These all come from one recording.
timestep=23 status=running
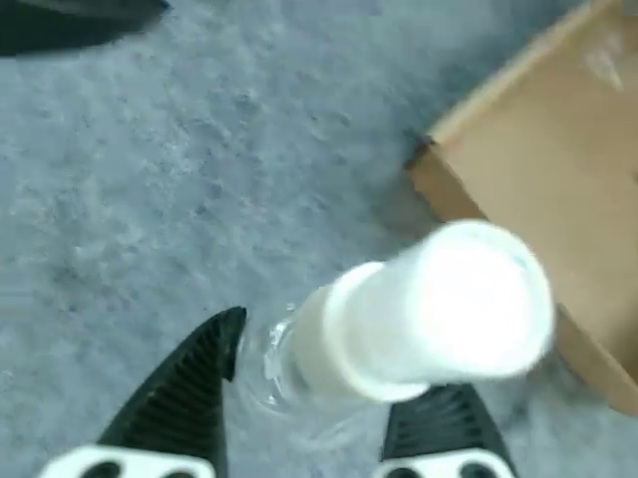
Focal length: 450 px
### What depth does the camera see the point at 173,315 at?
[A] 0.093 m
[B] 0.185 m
[B] 0.185 m

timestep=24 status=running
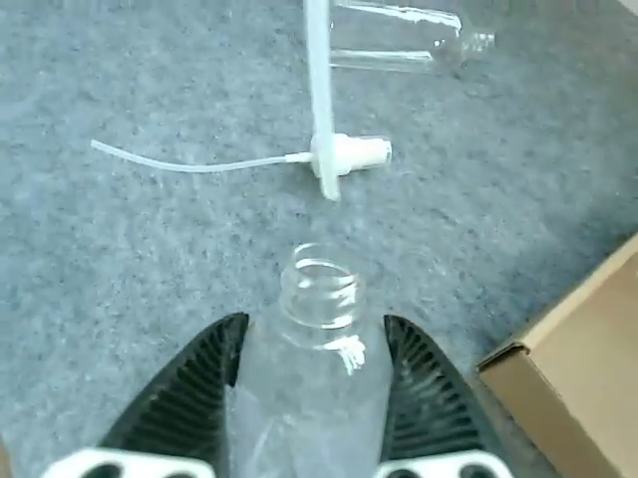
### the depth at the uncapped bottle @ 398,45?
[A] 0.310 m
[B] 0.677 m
[A] 0.310 m

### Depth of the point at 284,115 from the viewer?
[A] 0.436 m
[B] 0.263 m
[B] 0.263 m

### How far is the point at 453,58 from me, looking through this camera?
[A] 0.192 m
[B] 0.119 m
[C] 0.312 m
[C] 0.312 m

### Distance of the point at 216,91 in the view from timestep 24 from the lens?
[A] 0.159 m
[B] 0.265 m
[B] 0.265 m

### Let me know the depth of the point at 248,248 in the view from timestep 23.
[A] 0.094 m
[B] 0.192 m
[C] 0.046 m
[B] 0.192 m

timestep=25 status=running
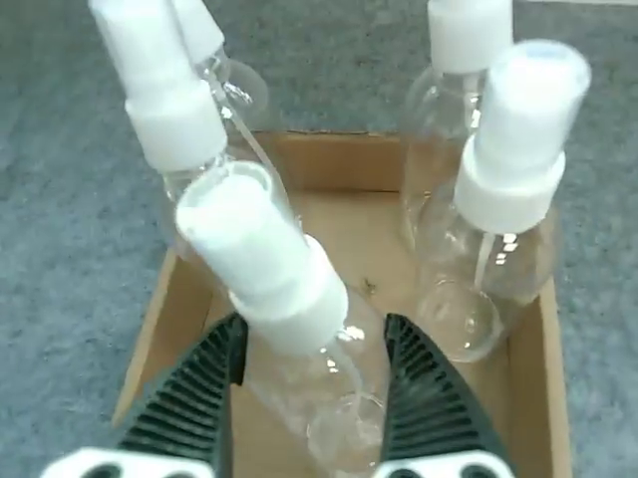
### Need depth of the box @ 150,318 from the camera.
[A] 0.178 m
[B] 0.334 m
[A] 0.178 m

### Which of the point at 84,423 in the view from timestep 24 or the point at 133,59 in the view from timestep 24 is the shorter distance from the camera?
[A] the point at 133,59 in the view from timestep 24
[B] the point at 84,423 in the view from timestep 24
[B] the point at 84,423 in the view from timestep 24

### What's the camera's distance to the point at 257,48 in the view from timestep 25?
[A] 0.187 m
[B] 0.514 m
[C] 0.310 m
[C] 0.310 m

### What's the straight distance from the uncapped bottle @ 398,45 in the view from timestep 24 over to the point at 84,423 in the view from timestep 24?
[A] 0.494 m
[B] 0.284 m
[B] 0.284 m

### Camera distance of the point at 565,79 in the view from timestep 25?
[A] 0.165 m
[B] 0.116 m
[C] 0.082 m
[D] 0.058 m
[C] 0.082 m

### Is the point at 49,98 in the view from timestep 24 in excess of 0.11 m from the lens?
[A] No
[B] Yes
[B] Yes

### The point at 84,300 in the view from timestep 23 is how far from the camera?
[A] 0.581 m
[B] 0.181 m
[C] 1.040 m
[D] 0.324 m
[B] 0.181 m

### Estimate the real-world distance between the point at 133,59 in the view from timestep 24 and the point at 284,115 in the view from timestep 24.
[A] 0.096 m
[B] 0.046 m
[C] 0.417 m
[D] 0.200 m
[A] 0.096 m

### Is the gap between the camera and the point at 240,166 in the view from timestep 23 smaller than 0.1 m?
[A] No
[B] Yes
[A] No

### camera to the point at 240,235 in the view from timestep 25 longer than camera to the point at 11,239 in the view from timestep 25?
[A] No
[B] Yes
[A] No

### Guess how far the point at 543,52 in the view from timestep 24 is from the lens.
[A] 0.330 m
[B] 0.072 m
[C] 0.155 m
[A] 0.330 m

